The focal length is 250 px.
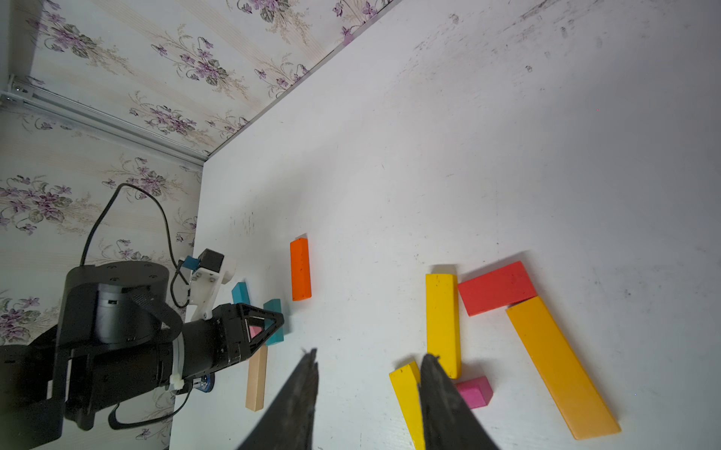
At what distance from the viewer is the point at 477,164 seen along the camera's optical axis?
0.28 m

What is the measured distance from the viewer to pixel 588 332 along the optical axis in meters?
0.20

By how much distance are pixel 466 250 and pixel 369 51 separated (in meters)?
0.34

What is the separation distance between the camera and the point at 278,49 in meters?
0.50

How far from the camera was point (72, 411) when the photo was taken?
0.22 meters

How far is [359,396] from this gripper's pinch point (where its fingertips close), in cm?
25.1

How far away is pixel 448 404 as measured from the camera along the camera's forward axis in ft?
0.23

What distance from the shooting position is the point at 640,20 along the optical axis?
0.22 metres

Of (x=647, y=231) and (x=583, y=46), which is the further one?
(x=583, y=46)

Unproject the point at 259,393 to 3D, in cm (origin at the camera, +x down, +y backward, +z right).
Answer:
(24.9, -39.6, -15.9)

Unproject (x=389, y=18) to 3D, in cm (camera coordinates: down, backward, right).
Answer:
(-30.8, -40.5, 4.7)

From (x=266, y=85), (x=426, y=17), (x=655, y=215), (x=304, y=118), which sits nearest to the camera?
(x=655, y=215)

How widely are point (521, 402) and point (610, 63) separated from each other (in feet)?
0.95

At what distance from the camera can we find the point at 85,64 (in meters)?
0.52

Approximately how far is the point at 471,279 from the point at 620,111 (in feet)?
0.60

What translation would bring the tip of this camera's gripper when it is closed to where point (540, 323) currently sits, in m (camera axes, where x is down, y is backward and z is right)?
(0.025, -0.110, 0.140)

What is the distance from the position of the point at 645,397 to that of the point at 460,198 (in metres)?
0.19

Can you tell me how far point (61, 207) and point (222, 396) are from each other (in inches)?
21.97

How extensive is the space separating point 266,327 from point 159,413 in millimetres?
535

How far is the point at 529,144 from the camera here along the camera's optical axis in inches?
9.86

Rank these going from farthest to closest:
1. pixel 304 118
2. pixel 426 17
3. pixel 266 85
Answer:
pixel 266 85
pixel 304 118
pixel 426 17

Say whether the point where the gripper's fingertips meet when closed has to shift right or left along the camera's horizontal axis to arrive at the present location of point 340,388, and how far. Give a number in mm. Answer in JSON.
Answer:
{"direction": "left", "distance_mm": 30}

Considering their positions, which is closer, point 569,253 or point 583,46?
point 569,253

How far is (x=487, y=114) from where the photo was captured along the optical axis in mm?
280

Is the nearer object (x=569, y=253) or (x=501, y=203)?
(x=569, y=253)

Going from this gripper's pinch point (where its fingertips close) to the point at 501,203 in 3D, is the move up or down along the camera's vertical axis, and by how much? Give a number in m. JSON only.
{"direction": "up", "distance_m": 0.070}

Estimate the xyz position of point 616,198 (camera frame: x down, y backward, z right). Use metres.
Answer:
(-0.019, -0.205, 0.208)
